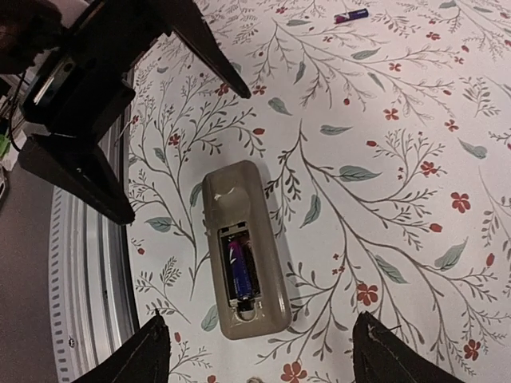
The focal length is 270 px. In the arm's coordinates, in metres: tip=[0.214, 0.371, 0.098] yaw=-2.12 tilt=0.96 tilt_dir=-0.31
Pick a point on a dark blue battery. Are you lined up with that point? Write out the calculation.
Dark blue battery: pixel (236, 257)
Where the gripper would land, going straight down: (302, 323)
Gap right in the picture ≈ -0.038 m
Gap up in the picture ≈ 0.046 m
Picture right, in the arm's axes = (cos(yaw), sin(yaw)) = (cos(-2.12), sin(-2.12)) = (-0.522, -0.853)
Picture up, in the arm's axes = (-sin(yaw), cos(yaw)) = (0.853, -0.522)
Move = gap right * picture right + gap up * picture up = -0.038 * (-0.522, -0.853) + 0.046 * (0.853, -0.522) = (0.059, 0.008) m
Target = tip + move = (0.214, 0.371) + (0.059, 0.008) = (0.273, 0.379) m
Distance to move = sqrt(0.059^2 + 0.008^2) = 0.060 m
Lined up (within 0.02 m)? 0.060 >= 0.02, so no
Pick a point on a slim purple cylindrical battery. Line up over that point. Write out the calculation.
Slim purple cylindrical battery: pixel (361, 13)
Where the gripper would land, going straight down: (302, 323)
Gap right in the picture ≈ 0.111 m
Gap up in the picture ≈ 0.311 m
Picture right, in the arm's axes = (cos(yaw), sin(yaw)) = (cos(-2.12), sin(-2.12)) = (-0.522, -0.853)
Picture up, in the arm's axes = (-sin(yaw), cos(yaw)) = (0.853, -0.522)
Move = gap right * picture right + gap up * picture up = 0.111 * (-0.522, -0.853) + 0.311 * (0.853, -0.522) = (0.207, -0.257) m
Target = tip + move = (0.214, 0.371) + (0.207, -0.257) = (0.421, 0.114) m
Distance to move = sqrt(0.207^2 + (-0.257)^2) = 0.330 m
Lined up already (within 0.02 m)? 0.330 >= 0.02, so no
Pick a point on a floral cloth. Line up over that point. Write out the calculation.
Floral cloth: pixel (371, 125)
Where the gripper would land, going straight down: (302, 323)
Gap right in the picture ≈ 0.073 m
Gap up in the picture ≈ 0.145 m
Picture right, in the arm's axes = (cos(yaw), sin(yaw)) = (cos(-2.12), sin(-2.12)) = (-0.522, -0.853)
Picture up, in the arm's axes = (-sin(yaw), cos(yaw)) = (0.853, -0.522)
Move = gap right * picture right + gap up * picture up = 0.073 * (-0.522, -0.853) + 0.145 * (0.853, -0.522) = (0.086, -0.138) m
Target = tip + move = (0.214, 0.371) + (0.086, -0.138) = (0.300, 0.233) m
Distance to move = sqrt(0.086^2 + (-0.138)^2) = 0.163 m
Lined up already (within 0.02 m)? 0.163 >= 0.02, so no
